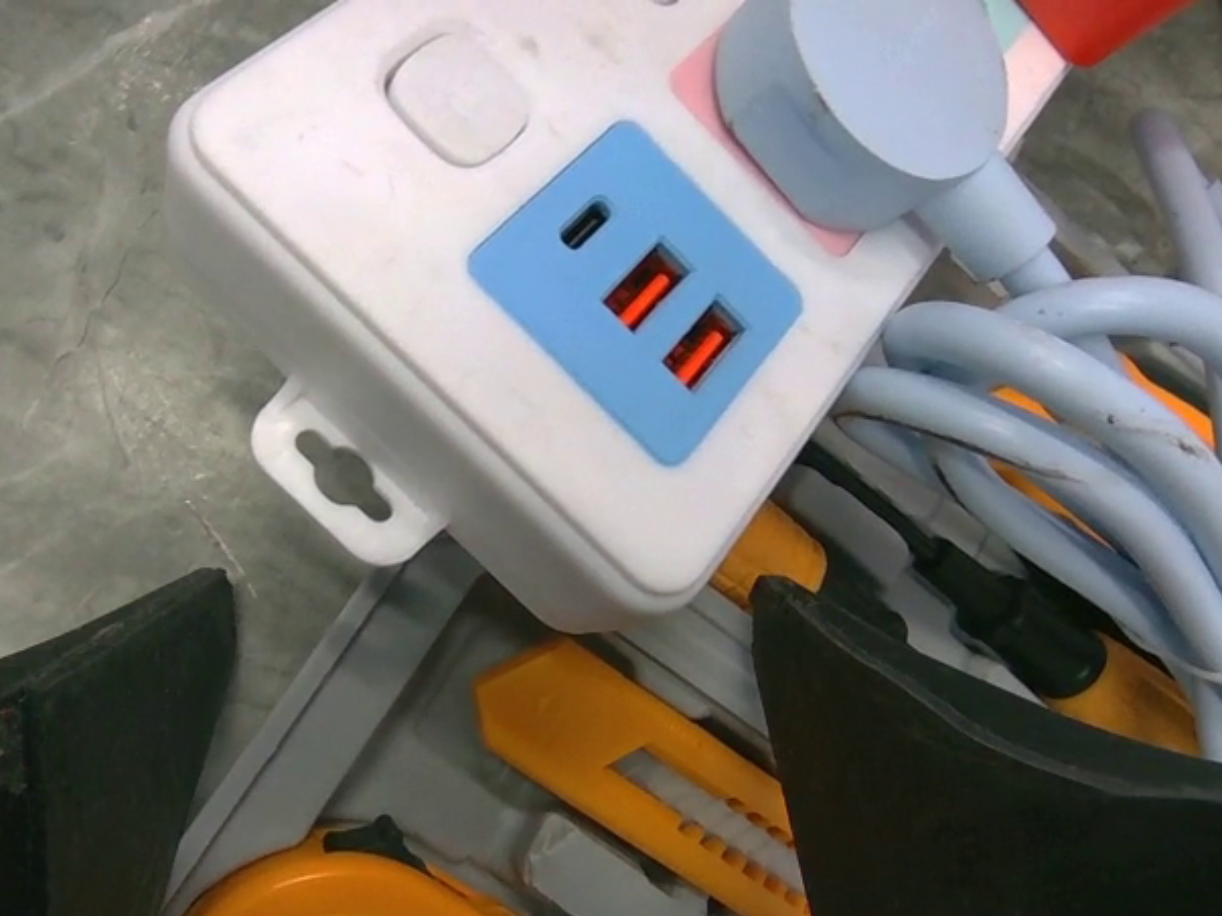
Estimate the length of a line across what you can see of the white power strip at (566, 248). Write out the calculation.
True size: about 7.3 cm
Edges: (277, 477), (723, 126)
Size in the image = sqrt((723 - 277)^2 + (477 - 126)^2) = 568 px
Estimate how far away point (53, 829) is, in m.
0.093
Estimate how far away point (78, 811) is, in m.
0.097
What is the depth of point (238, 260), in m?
0.098
